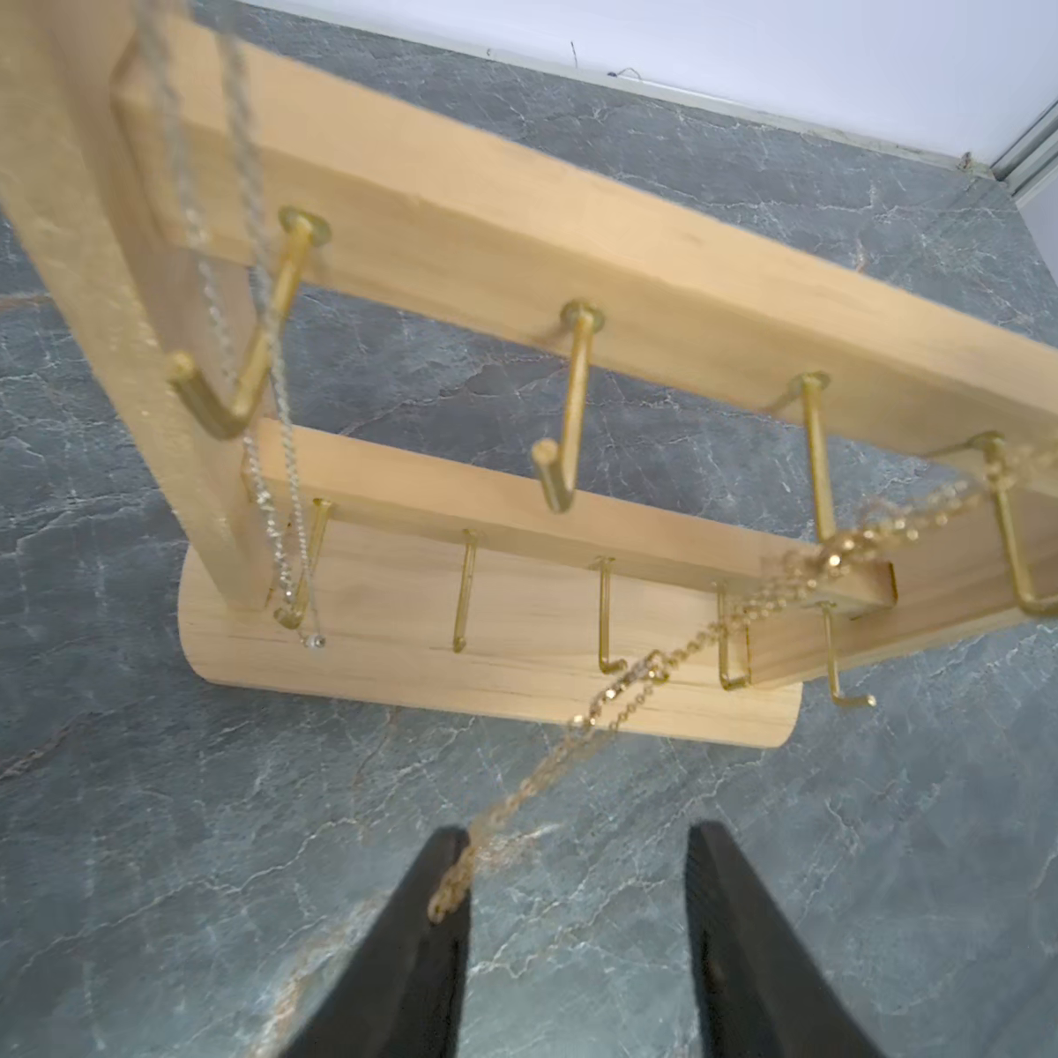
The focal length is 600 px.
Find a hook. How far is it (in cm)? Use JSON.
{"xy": [556, 457], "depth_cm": 7.6}
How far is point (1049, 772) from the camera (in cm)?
31.5
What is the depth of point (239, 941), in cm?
18.6
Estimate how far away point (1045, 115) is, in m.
0.536
